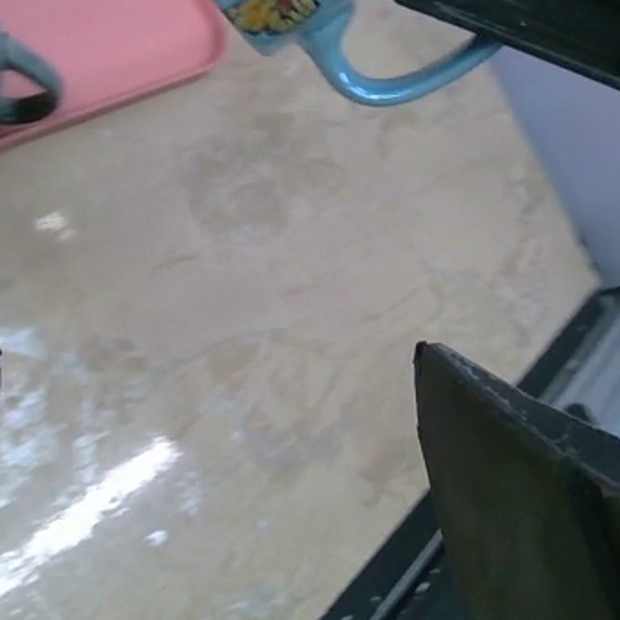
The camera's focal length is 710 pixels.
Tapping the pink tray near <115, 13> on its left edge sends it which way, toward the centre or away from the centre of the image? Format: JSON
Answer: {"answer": "toward the centre"}
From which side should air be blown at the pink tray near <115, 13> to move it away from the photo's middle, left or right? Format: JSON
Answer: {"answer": "right"}
